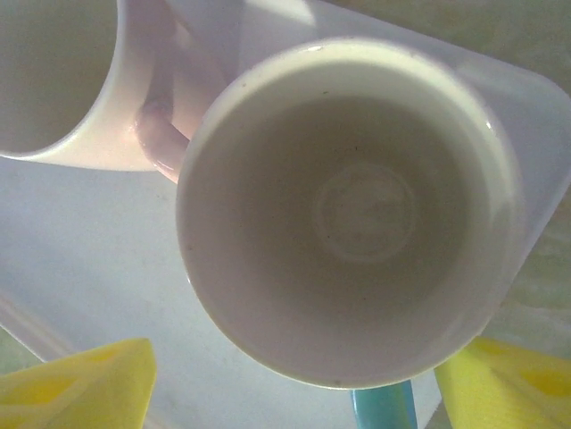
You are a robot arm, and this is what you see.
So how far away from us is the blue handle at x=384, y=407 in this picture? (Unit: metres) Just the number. 0.089
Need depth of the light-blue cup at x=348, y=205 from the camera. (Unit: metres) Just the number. 0.177
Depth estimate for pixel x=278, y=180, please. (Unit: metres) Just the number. 0.136
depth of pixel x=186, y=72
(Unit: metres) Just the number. 0.138
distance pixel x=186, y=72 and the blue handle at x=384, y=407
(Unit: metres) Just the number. 0.134
